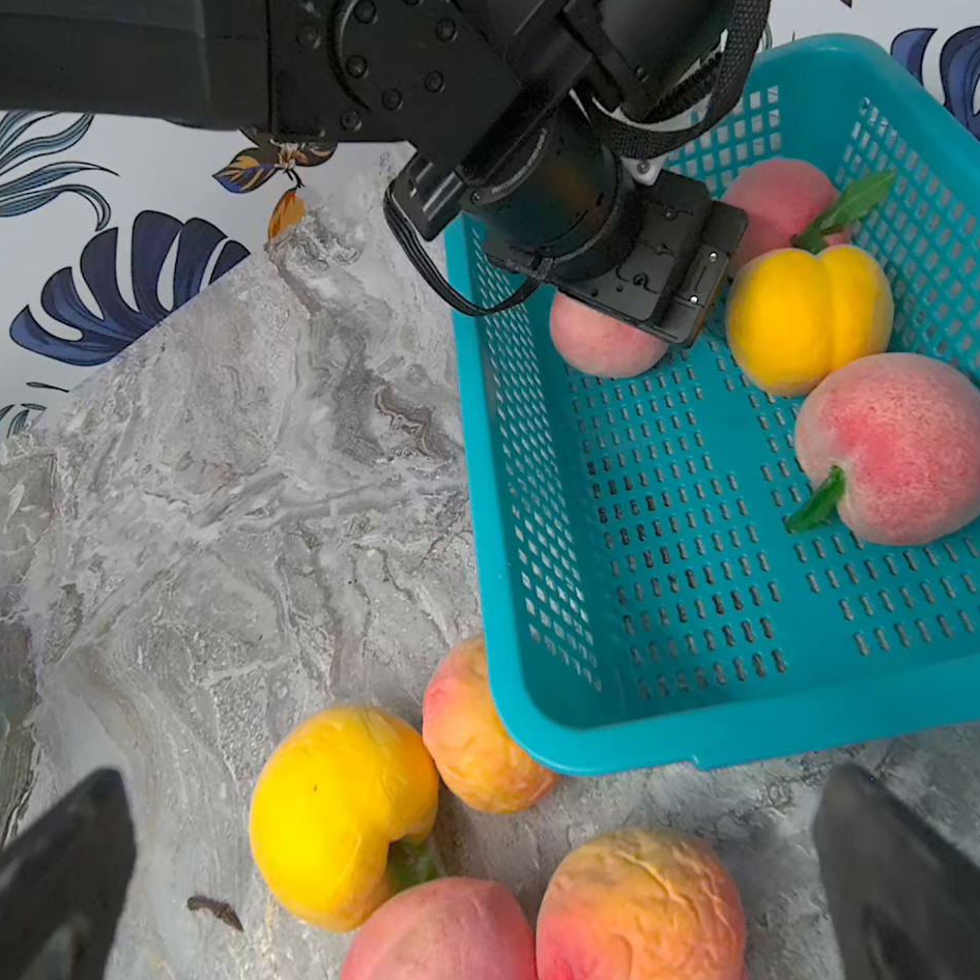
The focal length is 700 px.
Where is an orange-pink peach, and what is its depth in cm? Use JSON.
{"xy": [598, 344], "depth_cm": 39.2}
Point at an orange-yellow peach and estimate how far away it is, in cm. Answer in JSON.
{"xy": [494, 776], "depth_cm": 28.1}
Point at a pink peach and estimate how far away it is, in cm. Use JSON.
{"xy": [895, 422], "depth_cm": 29.1}
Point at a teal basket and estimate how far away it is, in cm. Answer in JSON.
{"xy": [688, 634], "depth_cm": 33.8}
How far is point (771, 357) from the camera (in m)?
0.36
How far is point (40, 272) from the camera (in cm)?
60.6
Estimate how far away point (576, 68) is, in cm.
23.6
